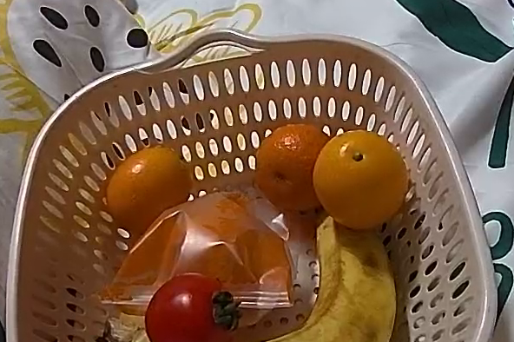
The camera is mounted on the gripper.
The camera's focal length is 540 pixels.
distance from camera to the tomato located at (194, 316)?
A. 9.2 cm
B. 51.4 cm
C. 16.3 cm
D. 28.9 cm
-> C
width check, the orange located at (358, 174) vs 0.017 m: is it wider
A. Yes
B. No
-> A
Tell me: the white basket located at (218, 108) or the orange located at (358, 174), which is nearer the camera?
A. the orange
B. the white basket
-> A
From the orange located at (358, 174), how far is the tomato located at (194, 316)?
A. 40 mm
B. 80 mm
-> B
